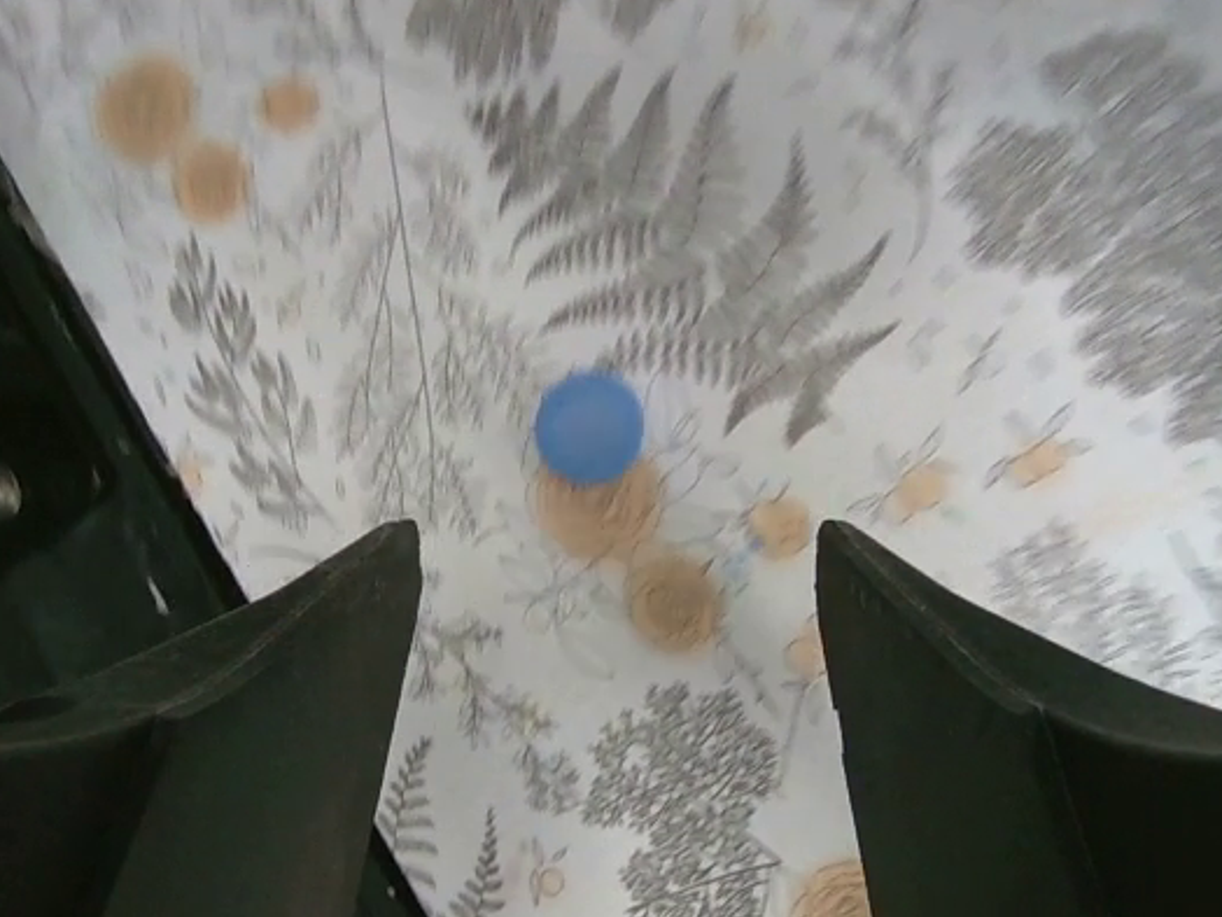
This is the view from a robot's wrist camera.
<question>Tell me the width of the blue cap in the real world. [cm] Number only.</question>
<answer>3.4</answer>
